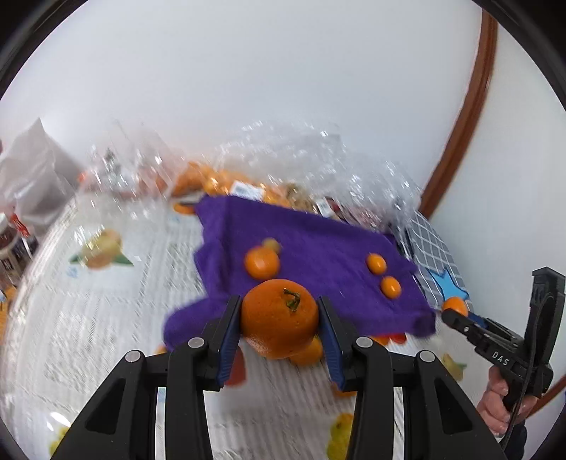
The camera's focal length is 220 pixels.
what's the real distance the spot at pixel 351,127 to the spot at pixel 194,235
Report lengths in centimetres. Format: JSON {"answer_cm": 43.5}
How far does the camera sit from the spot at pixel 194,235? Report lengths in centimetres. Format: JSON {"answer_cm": 28.4}
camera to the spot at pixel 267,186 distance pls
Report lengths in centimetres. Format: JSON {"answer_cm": 39.5}
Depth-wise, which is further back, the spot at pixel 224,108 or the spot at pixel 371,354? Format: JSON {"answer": "spot at pixel 224,108"}
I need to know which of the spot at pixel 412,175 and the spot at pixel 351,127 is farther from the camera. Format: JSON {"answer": "spot at pixel 412,175"}
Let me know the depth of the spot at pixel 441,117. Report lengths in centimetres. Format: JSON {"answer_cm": 46.2}
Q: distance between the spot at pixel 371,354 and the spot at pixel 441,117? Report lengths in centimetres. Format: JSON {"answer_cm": 77.6}
